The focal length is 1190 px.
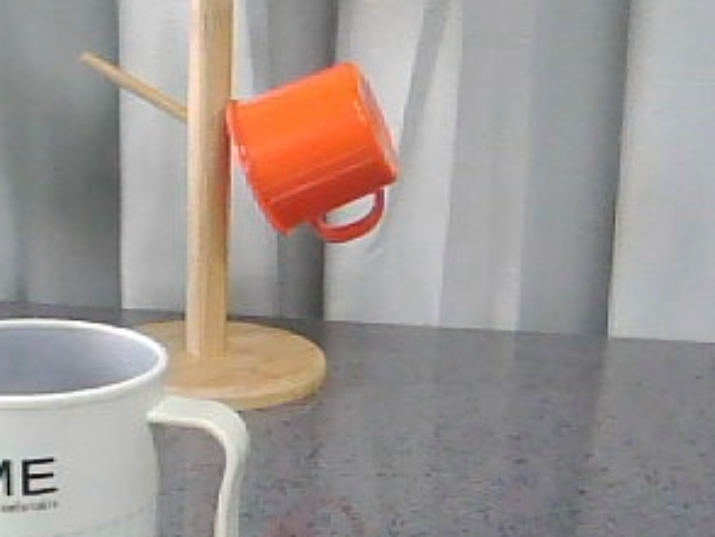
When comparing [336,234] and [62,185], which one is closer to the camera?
[336,234]

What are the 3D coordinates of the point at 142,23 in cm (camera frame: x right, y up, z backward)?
(-13.2, 15.0, -74.9)

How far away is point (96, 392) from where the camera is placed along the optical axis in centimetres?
32.7

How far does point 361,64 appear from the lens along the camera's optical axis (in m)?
0.737

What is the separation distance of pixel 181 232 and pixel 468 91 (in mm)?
203

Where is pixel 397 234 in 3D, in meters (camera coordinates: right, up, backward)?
(0.025, 0.021, -0.758)

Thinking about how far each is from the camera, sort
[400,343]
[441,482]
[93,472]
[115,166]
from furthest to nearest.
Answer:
[115,166], [400,343], [441,482], [93,472]

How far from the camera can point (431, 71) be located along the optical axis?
72.7cm

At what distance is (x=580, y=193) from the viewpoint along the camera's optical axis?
765mm

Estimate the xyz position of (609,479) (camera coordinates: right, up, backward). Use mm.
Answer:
(113, -95, -535)

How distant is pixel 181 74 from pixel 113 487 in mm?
453

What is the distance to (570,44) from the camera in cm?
74.1

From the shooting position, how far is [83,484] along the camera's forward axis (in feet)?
1.085

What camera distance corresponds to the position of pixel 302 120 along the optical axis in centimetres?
59.5

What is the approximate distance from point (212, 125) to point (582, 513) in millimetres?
273

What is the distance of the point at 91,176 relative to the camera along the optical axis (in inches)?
31.13

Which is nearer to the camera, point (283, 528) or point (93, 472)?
point (93, 472)

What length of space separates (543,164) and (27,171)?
33.2 cm

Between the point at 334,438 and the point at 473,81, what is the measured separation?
263mm

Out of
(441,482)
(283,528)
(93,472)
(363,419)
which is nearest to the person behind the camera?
(93,472)

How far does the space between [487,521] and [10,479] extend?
22.4 cm

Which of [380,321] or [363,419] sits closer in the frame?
[363,419]

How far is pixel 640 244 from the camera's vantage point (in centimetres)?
75.5
